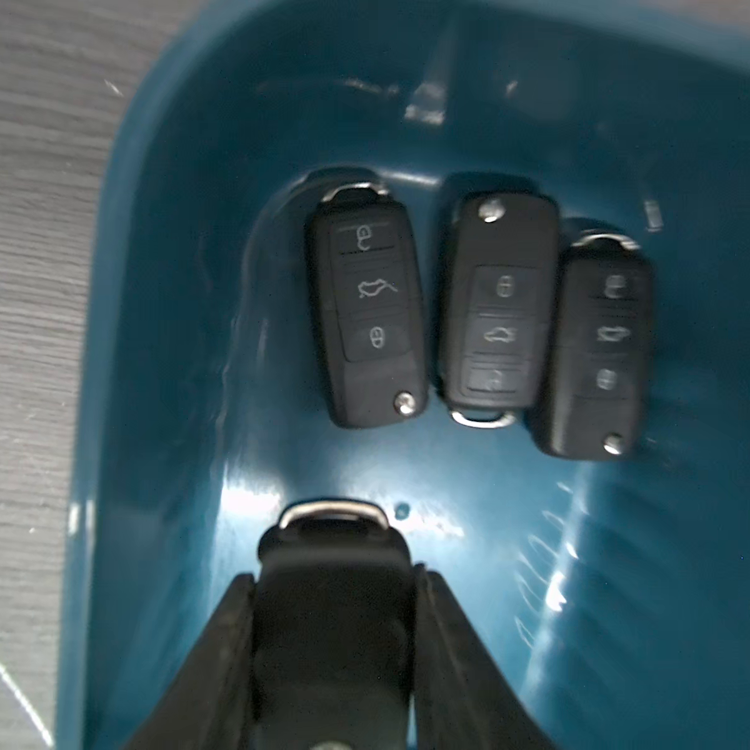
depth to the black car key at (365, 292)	11cm
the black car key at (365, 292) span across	3cm
